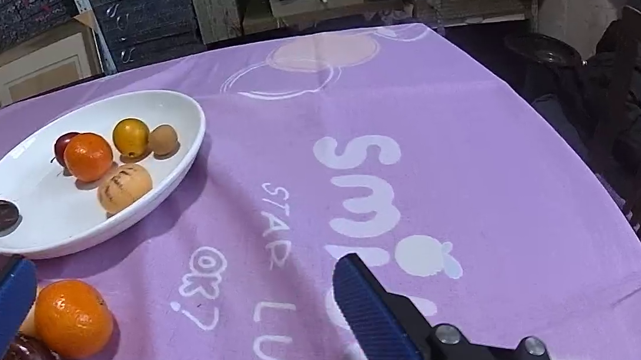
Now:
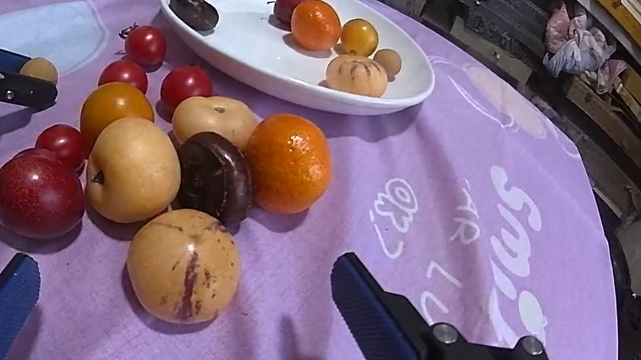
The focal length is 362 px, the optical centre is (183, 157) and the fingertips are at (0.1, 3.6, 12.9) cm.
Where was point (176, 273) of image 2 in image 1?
out of view
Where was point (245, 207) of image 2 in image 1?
out of view
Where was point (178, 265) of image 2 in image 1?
out of view
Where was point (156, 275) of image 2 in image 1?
out of view
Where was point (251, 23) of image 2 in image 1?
[50, 186]
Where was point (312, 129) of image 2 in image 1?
[68, 286]
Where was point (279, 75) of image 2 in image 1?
[56, 243]
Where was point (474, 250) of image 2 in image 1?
[292, 265]
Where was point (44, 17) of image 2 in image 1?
out of view
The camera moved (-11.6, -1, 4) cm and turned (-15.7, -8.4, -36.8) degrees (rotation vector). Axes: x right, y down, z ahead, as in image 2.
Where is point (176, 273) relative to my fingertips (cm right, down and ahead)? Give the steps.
Same point in image 1: out of view, so can't triangulate
Depth by eye ≈ 12.2 cm
Right of the camera ≈ -0.3 cm
Down from the camera ≈ 4.1 cm
Offset = (right, down, depth) - fingertips = (-0.3, 4.1, 12.2) - (0.1, 3.6, 12.9) = (-0.4, 0.5, -0.7) cm
Between the fingers? yes
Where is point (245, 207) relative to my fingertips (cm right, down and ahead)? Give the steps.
Same point in image 1: out of view, so can't triangulate
Depth by eye ≈ 15.2 cm
Right of the camera = (x - centre x) * depth / focal length = (245 - 183) * 15.2 / 362 = 2.6 cm
Down from the camera = (y - centre y) * depth / focal length = (207 - 157) * 15.2 / 362 = 2.1 cm
Offset = (right, down, depth) - fingertips = (2.6, 2.1, 15.2) - (0.1, 3.6, 12.9) = (2.5, -1.5, 2.3) cm
Between the fingers? no
